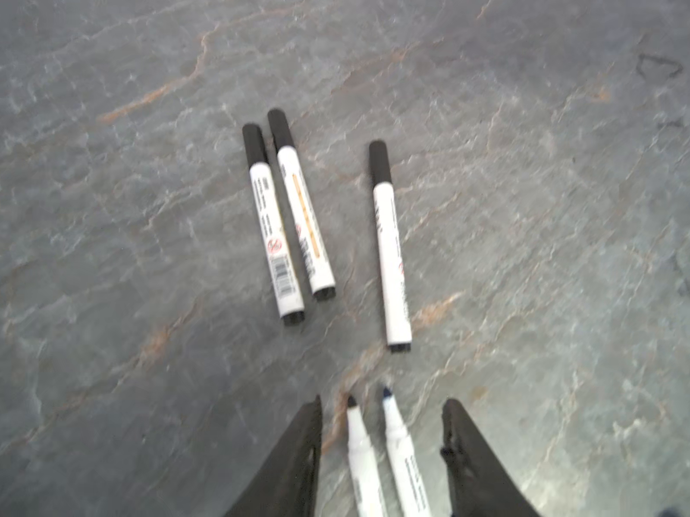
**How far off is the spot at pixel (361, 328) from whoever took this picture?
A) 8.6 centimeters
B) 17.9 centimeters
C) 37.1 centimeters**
B

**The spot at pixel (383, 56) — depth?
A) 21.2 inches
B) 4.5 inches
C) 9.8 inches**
C

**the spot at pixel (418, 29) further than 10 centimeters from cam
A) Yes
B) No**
A

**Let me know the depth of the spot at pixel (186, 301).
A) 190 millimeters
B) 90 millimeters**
A

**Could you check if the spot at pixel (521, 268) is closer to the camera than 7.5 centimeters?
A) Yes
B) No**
B

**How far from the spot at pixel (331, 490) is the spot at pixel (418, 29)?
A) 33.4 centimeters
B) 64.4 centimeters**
A

